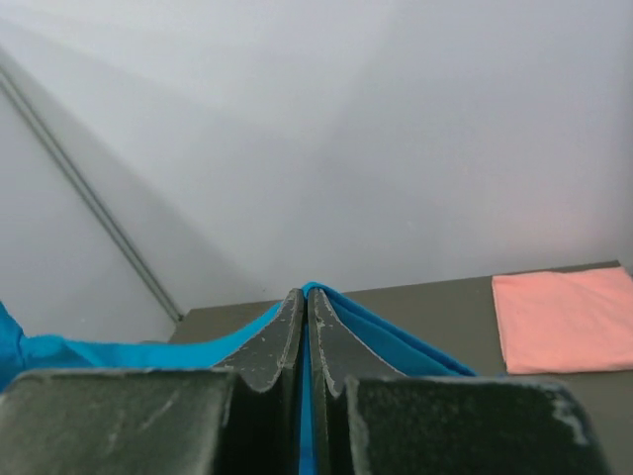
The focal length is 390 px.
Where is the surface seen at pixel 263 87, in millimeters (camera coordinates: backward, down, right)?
(-740, -293, -101)

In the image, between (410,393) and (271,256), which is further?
(271,256)

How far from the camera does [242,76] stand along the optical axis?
736 millimetres

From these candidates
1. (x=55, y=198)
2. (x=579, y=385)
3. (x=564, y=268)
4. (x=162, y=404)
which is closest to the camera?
(x=162, y=404)

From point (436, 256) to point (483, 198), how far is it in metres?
0.17

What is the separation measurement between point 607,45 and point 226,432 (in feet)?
2.52

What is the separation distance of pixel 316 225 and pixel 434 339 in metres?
0.36

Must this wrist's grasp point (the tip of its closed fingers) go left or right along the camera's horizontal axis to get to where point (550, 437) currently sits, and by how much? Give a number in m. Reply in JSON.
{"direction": "right", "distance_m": 0.022}

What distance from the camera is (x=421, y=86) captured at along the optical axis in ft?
2.21

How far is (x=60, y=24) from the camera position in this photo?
76.1cm

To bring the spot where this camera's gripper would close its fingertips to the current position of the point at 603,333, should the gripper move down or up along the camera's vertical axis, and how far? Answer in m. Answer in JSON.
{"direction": "down", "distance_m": 0.130}

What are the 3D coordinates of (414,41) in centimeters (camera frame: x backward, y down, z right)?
(-63.3, -32.9, 16.2)

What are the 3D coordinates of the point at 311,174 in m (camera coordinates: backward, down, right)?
(-0.828, -0.141, -0.011)

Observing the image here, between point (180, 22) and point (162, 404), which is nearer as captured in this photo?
point (162, 404)

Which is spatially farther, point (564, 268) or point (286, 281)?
point (286, 281)

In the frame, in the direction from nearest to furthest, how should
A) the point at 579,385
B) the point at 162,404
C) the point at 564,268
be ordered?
the point at 162,404
the point at 579,385
the point at 564,268

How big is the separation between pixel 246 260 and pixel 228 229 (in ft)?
0.34

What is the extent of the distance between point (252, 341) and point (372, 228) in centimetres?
79.3

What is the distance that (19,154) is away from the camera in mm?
882

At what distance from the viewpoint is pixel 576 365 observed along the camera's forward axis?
23.66 inches

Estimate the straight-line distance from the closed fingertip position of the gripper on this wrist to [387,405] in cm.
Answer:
11.8

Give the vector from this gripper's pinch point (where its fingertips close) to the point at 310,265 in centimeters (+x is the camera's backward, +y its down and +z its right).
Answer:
(-83.3, 4.3, -1.2)

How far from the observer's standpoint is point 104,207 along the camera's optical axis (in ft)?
3.39

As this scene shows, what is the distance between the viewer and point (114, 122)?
86.8 cm

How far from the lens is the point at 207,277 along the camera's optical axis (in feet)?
3.62

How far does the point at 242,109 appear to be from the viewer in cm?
77.6

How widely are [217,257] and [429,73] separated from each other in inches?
27.06
